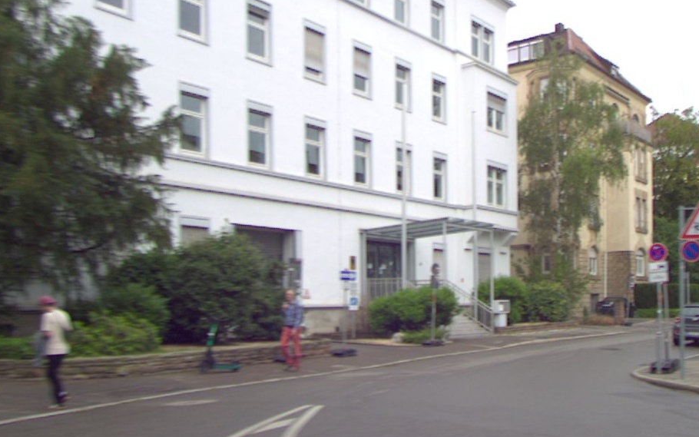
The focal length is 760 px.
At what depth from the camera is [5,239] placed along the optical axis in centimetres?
1898

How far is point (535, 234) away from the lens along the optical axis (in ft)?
173

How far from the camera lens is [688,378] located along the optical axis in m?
14.0

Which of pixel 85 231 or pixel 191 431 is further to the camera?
pixel 85 231

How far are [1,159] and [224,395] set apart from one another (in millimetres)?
7929

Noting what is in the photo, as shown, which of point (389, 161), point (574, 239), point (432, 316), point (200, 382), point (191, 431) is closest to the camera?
point (191, 431)

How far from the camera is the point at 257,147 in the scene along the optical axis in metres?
30.9

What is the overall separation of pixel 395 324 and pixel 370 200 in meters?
7.02

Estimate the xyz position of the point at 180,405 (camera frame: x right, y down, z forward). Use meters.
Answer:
(-2.54, 2.71, 11.33)

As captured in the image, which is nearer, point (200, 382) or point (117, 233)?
point (200, 382)

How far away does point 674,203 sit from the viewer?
216ft

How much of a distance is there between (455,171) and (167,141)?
2076cm

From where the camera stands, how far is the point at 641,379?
15.0 meters

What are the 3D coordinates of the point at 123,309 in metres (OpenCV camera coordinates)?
(-5.84, 2.29, 19.86)

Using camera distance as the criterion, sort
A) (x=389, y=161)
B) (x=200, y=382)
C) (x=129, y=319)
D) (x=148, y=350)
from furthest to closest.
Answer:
(x=389, y=161) > (x=129, y=319) > (x=148, y=350) > (x=200, y=382)

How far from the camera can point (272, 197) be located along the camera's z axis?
29.8 meters

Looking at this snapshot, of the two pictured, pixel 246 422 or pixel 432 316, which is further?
pixel 432 316

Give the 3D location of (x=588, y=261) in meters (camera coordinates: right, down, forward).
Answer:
(16.75, 2.88, 52.80)

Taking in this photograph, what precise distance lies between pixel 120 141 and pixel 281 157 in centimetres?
1105

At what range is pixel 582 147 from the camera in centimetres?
4168

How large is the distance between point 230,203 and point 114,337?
38.1 ft

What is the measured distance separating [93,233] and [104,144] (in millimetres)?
3246

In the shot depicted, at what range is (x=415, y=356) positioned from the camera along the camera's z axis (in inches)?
876
